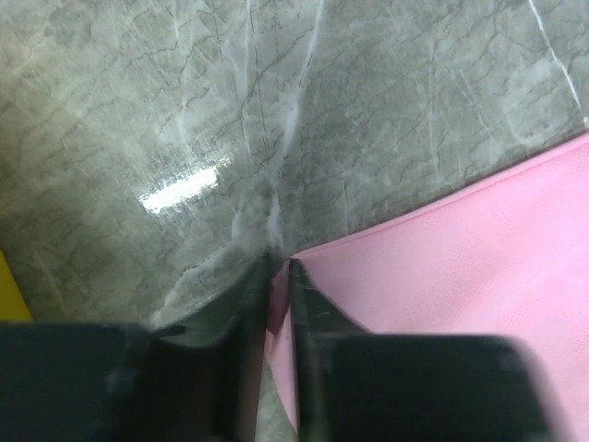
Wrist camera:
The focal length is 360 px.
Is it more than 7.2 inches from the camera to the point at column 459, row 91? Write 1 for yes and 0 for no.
0

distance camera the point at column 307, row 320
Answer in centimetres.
Around 8.2 centimetres.

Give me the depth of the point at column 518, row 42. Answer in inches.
5.6 inches from the camera.

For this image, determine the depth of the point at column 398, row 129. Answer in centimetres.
Approximately 14.6 centimetres.

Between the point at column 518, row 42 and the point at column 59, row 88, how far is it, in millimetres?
I'd say 179 millimetres.

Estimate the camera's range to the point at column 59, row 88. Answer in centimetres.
Looks like 13.2 centimetres.

